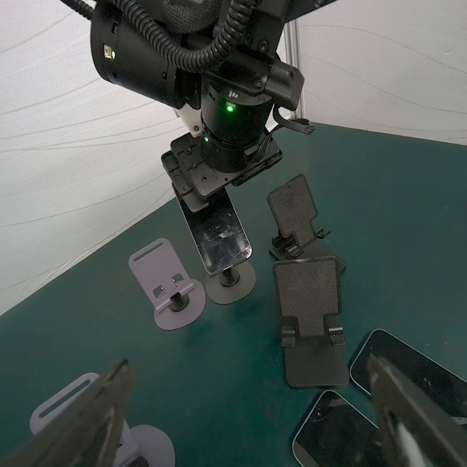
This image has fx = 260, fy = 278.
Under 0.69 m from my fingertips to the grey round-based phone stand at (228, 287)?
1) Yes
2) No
1

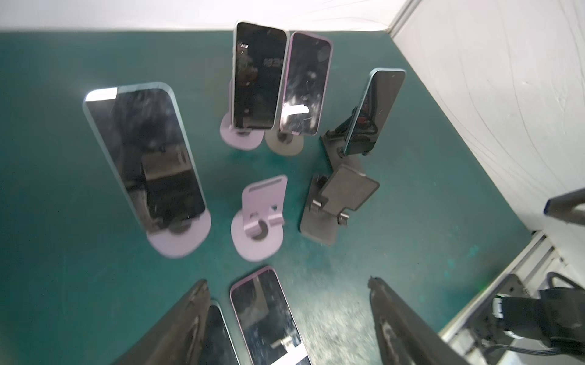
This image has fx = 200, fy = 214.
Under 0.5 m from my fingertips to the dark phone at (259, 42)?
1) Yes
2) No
1

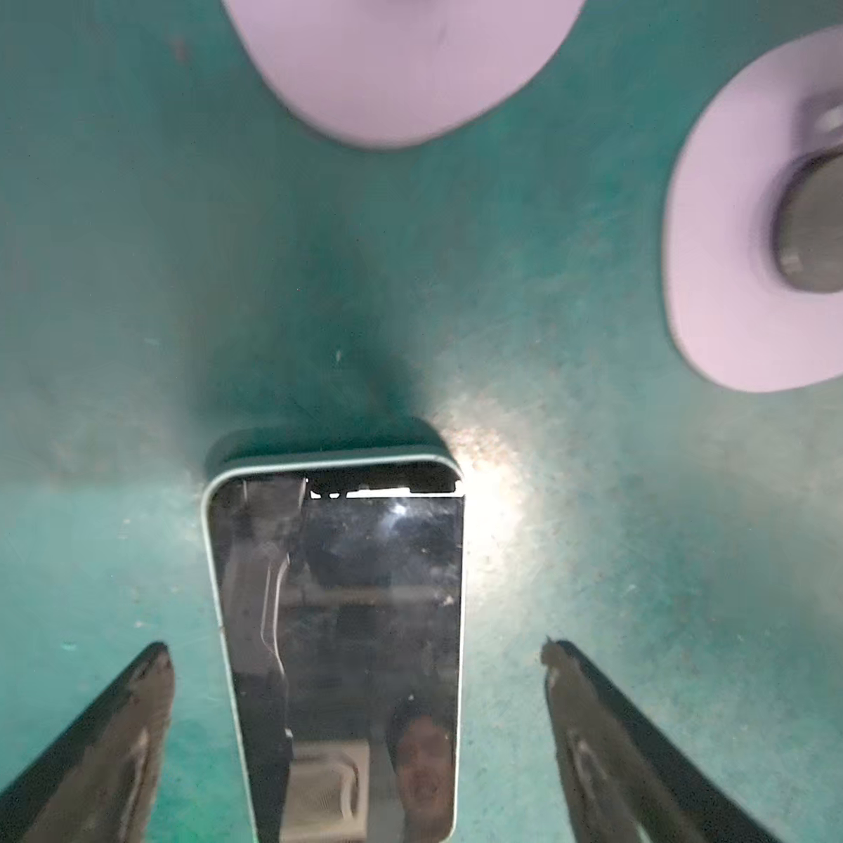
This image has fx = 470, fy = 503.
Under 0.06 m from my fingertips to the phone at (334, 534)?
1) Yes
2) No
1

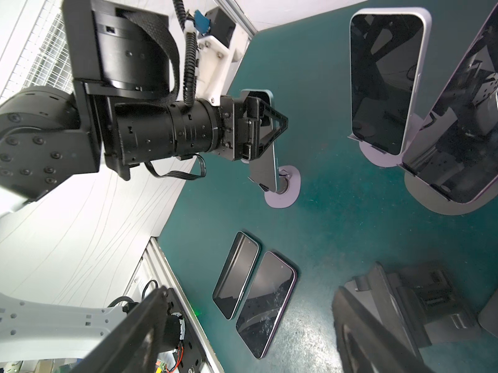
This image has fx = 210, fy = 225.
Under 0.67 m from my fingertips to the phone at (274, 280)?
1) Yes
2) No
1

